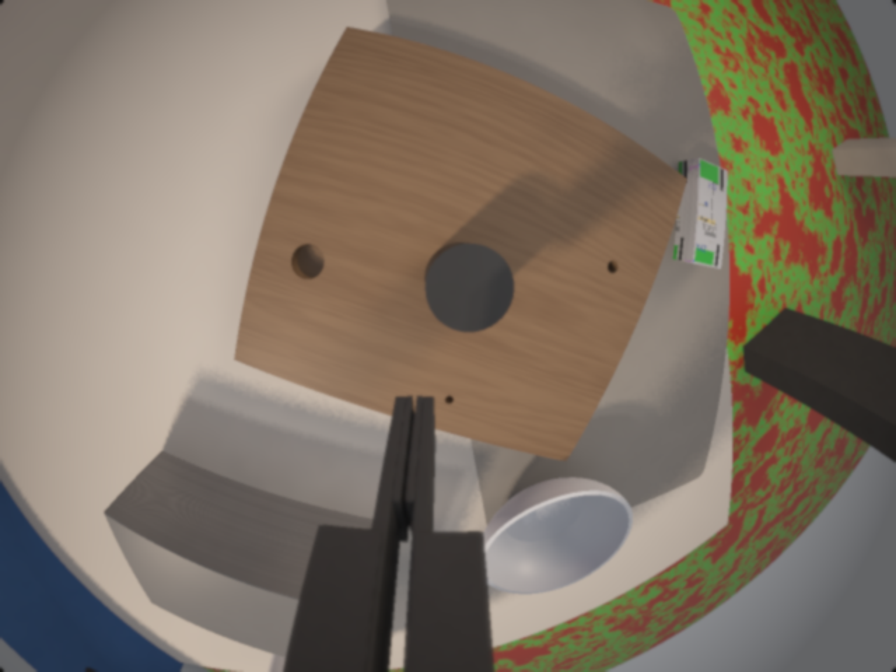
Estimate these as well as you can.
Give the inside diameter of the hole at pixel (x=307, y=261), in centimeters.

1.8 centimeters

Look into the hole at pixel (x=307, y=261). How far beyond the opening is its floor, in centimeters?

0.9 centimeters

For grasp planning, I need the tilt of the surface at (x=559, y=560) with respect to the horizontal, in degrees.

58°

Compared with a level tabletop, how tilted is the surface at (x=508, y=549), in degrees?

47°

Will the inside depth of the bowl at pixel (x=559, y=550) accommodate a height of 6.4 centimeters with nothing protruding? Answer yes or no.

no

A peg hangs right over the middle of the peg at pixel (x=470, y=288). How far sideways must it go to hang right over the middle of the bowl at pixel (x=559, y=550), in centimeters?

19.6 centimeters

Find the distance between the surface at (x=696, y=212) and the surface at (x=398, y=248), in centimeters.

18.2 centimeters

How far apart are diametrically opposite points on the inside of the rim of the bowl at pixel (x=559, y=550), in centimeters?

11.0 centimeters

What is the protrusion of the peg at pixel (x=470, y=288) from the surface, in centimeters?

3.8 centimeters

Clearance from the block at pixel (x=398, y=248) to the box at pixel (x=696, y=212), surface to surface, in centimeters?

1.1 centimeters

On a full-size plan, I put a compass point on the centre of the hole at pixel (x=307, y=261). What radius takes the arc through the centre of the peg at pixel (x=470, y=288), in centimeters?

7.7 centimeters

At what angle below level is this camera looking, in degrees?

73°

